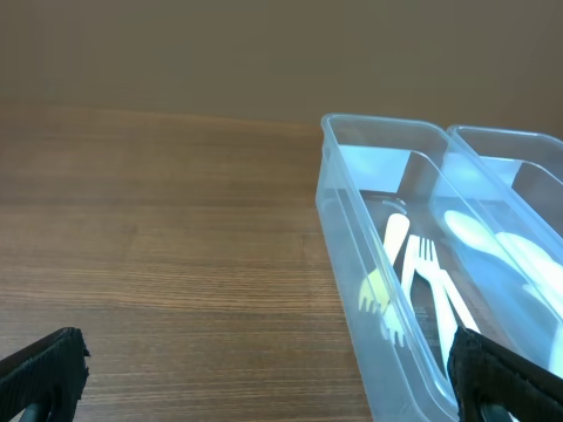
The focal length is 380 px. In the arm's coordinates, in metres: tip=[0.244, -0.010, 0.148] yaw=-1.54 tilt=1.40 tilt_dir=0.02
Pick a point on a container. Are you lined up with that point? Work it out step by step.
Container: pixel (483, 204)
Going straight down, the gripper lands: below the picture
Gap right in the picture ≈ 0.201 m
Gap up in the picture ≈ 0.221 m
Picture right, in the arm's axes = (cos(yaw), sin(yaw)) = (cos(-1.54), sin(-1.54)) = (0.031, -1.000)
Picture up, in the arm's axes = (-sin(yaw), cos(yaw)) = (1.000, 0.031)
Move = gap right × picture right + gap up × picture up = 0.201 × (0.031, -1.000) + 0.221 × (1.000, 0.031) = (0.227, -0.194) m
Goal = tip + move = (0.244, -0.010) + (0.227, -0.194) = (0.471, -0.204) m
Distance to move = √(0.227² + (-0.194)²) = 0.299 m
Lined up (within 0.02 m)? 0.299 ≥ 0.02, so no
